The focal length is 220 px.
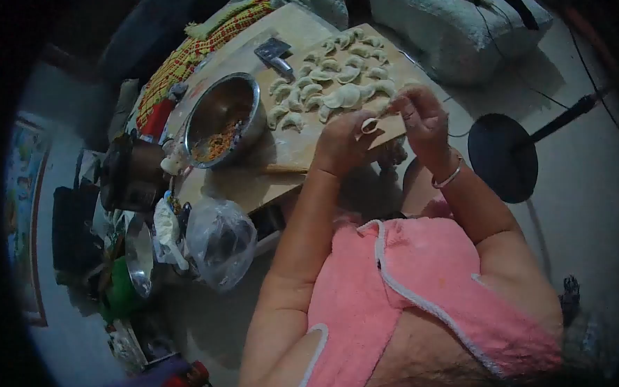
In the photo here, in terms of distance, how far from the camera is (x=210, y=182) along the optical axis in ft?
1.813

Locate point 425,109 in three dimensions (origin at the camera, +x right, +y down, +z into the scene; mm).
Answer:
(143, -108, 227)

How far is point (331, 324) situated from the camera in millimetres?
200

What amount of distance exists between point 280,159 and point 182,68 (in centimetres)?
109.1

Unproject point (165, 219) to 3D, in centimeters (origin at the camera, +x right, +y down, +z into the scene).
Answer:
(-49.5, 8.1, 60.8)

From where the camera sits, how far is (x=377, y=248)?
26.7 cm

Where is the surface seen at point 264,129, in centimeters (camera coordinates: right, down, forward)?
(-11.3, -15.7, 50.5)

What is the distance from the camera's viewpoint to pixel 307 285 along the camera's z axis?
0.922 ft

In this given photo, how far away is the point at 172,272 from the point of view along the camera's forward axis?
588 millimetres

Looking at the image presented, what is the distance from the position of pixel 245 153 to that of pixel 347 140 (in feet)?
0.966

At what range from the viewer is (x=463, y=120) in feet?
2.574

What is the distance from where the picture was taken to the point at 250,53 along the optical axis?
67.9cm

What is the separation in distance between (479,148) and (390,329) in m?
0.935

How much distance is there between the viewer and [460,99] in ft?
2.527

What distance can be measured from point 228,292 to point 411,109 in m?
0.594

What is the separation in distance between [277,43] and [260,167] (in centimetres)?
45.6

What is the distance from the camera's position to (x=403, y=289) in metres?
0.179
